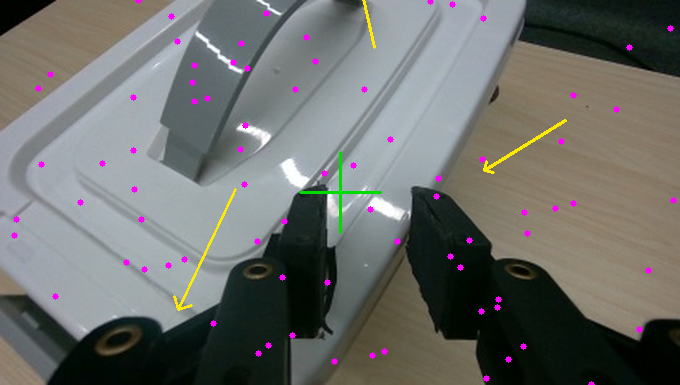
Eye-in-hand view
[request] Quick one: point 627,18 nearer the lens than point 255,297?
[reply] no
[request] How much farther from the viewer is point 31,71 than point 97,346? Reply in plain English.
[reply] About 33.3 cm further away.
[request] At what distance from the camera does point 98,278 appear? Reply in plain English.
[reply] About 12.7 cm from the camera.
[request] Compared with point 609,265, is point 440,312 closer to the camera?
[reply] yes
